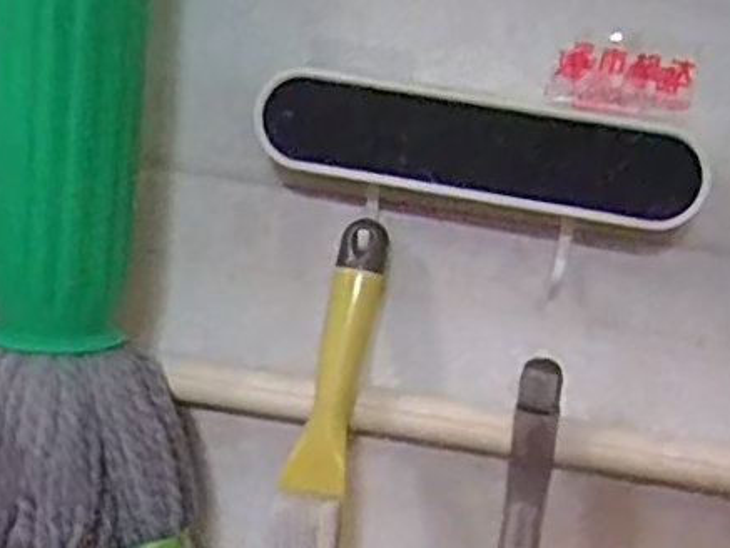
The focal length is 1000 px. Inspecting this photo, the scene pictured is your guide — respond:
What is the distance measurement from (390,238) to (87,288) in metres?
0.162

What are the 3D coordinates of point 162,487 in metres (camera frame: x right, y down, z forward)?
(-0.104, 0.110, 0.518)

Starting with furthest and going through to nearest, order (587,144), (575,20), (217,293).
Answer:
(217,293), (575,20), (587,144)

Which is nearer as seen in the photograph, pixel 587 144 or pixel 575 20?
pixel 587 144

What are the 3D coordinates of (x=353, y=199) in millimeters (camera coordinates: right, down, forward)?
(-6, -41, 546)

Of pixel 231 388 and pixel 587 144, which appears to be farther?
pixel 231 388

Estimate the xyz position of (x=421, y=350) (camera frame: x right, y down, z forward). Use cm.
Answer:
(3.2, 4.3, 56.4)

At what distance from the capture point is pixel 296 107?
0.507 meters

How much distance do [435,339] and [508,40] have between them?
16.8 cm

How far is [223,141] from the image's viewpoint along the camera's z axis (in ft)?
1.827

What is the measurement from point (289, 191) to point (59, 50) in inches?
5.79

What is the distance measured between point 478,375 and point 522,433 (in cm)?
4.9

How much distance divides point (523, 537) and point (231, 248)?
8.84 inches

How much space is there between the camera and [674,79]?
0.505 metres

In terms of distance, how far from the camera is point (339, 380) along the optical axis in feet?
1.721

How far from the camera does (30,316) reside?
486 mm

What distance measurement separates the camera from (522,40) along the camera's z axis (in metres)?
0.518

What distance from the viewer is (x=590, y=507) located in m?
0.578

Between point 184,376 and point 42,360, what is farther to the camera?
point 184,376

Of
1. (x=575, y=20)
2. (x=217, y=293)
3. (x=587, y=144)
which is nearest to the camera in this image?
(x=587, y=144)

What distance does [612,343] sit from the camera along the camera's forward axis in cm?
54.1

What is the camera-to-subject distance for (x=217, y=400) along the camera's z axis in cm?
55.6

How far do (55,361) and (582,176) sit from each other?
0.267 m
